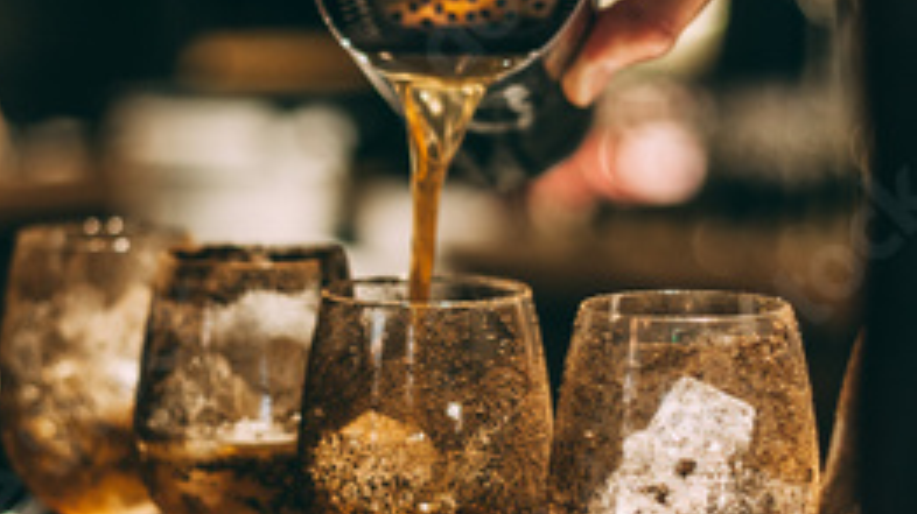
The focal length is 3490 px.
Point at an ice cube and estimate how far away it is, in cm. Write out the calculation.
Pixel: (701, 421)
Opposite edges: (656, 414), (754, 428)
Apparent span = sqrt((754 - 656)^2 + (428 - 414)^2) = 99 px
True span: about 2.6 cm
Distance = focal length * true span / apparent span = 3490 * 2.6 / 99 = 91.7 cm
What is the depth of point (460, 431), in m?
0.962
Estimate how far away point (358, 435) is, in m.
0.971
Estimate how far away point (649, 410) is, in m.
0.920
